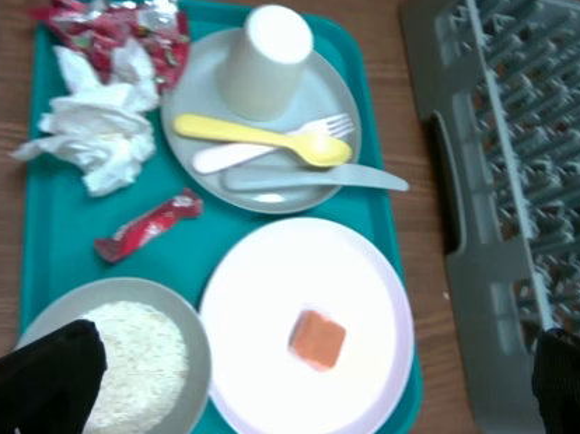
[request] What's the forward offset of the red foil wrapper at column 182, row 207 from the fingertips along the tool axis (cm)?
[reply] 24.9 cm
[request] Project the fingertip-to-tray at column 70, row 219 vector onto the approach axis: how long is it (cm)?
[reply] 22.6 cm
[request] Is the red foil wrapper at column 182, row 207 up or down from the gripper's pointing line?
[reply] Down
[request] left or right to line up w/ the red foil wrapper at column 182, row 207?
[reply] Left
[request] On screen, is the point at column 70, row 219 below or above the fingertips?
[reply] Above
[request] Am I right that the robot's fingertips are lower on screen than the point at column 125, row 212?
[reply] Yes
